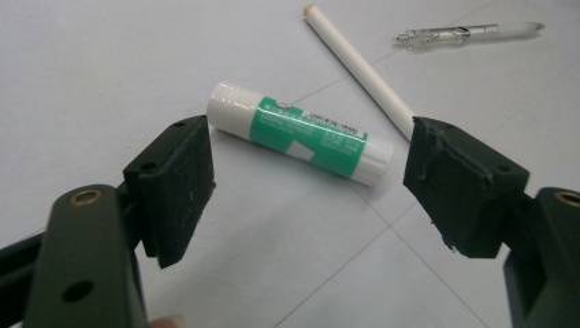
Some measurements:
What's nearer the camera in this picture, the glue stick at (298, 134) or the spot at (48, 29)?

The glue stick at (298, 134)

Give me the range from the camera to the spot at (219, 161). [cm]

About 15.9 cm

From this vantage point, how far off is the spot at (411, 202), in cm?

About 15.7 cm

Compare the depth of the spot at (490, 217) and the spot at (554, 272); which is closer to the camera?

The spot at (554, 272)

